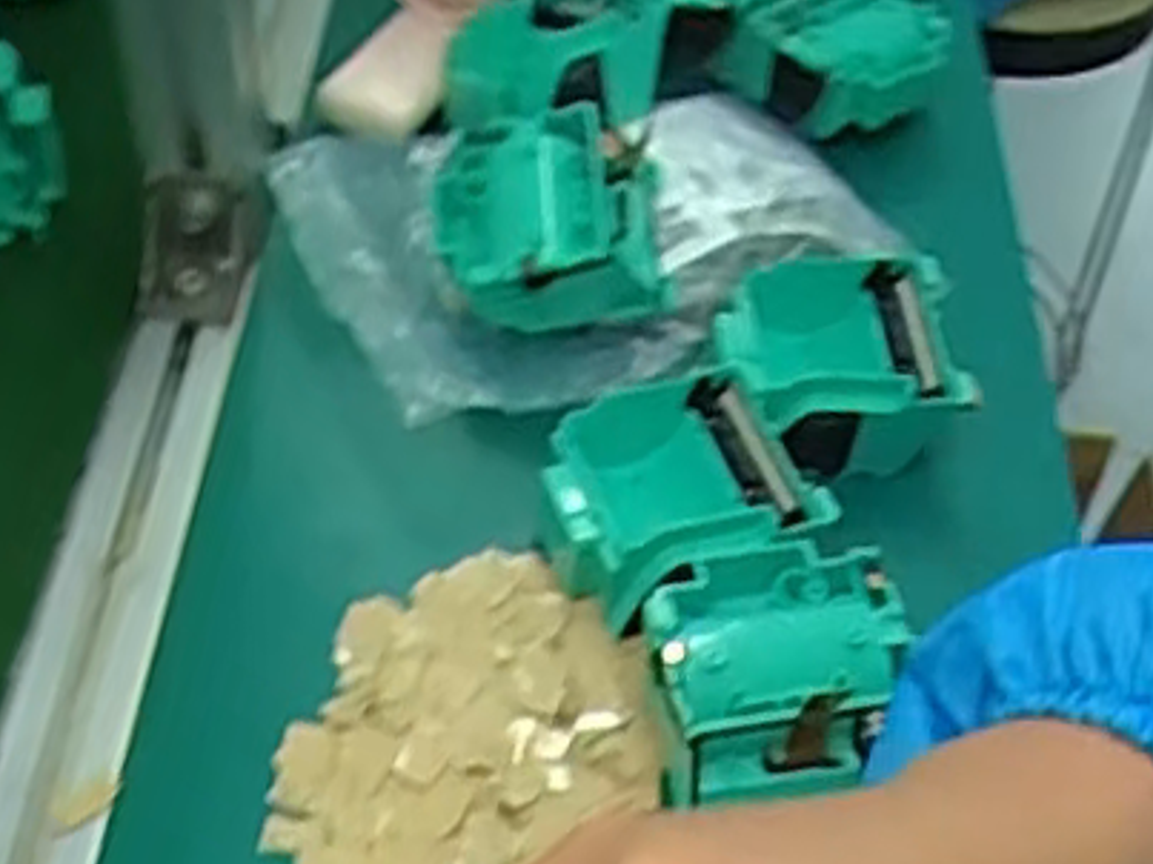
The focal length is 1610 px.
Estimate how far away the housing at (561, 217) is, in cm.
55.0
